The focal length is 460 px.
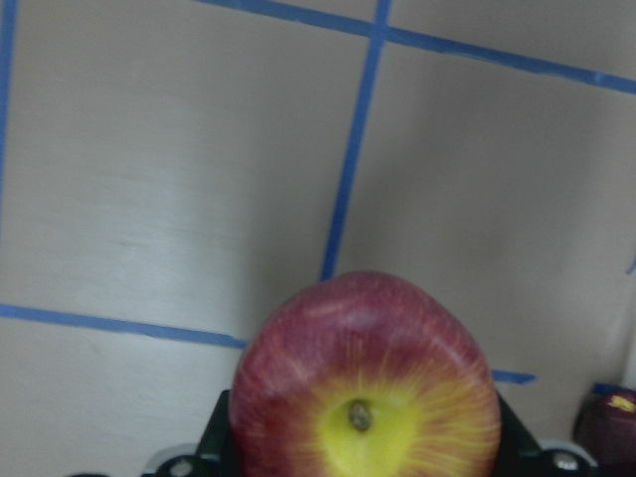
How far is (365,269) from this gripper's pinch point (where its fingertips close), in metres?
0.20

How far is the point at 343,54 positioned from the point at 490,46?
0.345ft

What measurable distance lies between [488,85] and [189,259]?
0.822 feet

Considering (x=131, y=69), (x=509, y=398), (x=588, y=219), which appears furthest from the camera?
(x=509, y=398)

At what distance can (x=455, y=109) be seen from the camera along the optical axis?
333 mm

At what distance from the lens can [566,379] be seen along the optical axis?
0.38m

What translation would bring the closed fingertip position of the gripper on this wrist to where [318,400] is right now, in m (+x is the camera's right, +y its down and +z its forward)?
(-0.013, -0.016, -0.041)

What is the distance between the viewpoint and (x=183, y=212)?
1.087 ft

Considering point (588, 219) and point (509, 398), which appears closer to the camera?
point (588, 219)

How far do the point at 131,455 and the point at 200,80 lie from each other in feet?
0.96

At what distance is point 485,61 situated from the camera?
328mm

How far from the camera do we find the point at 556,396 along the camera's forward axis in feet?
1.26

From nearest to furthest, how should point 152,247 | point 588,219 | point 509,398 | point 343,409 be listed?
point 343,409
point 152,247
point 588,219
point 509,398

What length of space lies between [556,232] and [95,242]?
0.34m

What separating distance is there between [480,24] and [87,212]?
0.31 metres

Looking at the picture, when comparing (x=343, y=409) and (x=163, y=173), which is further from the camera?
(x=163, y=173)

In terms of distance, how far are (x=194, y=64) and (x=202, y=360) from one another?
216mm

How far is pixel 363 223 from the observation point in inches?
13.51

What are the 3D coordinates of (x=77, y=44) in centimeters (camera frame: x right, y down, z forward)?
(-16.2, -13.0, 30.5)

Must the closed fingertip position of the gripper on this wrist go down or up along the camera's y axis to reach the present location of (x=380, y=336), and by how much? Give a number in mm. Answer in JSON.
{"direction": "up", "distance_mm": 33}

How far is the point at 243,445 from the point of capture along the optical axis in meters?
0.13

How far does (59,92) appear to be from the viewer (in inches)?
12.19

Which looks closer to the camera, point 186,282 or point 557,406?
point 186,282

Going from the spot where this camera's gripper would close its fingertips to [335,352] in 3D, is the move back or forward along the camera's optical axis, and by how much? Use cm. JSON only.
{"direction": "back", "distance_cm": 4.1}

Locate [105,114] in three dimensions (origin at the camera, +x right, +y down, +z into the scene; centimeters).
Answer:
(-14.7, -8.6, 31.4)

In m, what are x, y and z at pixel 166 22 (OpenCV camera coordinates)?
(-0.103, -0.145, 0.306)

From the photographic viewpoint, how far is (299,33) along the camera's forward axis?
31.4 centimetres
